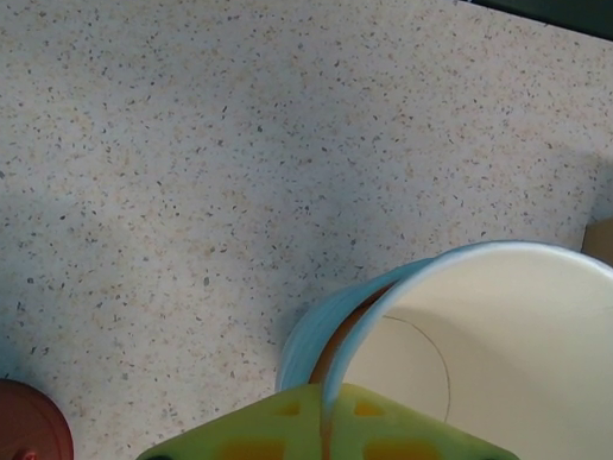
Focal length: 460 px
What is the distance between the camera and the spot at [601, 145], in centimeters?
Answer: 34.4 cm
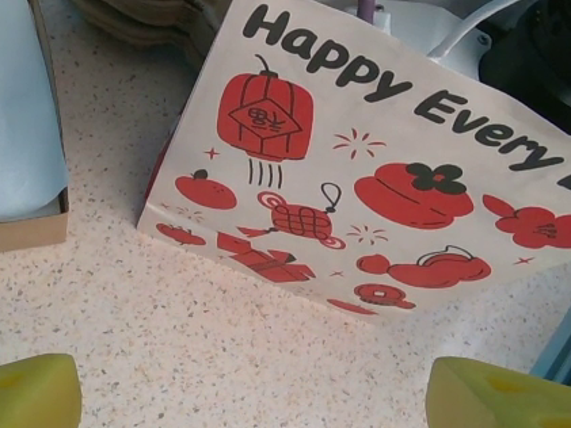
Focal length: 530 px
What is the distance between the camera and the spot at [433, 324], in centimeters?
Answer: 46.7 cm
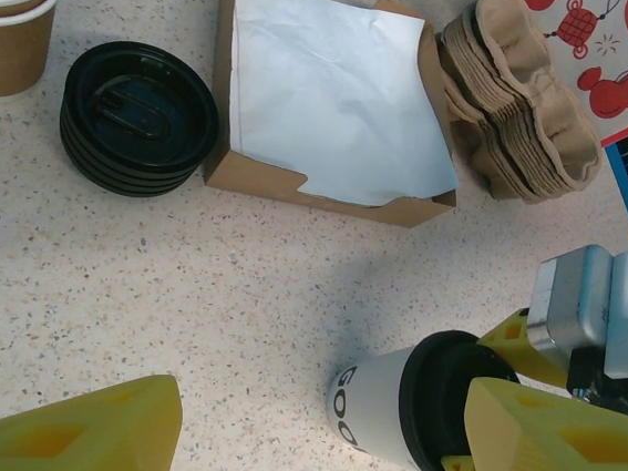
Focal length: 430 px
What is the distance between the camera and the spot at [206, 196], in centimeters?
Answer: 32.5 cm
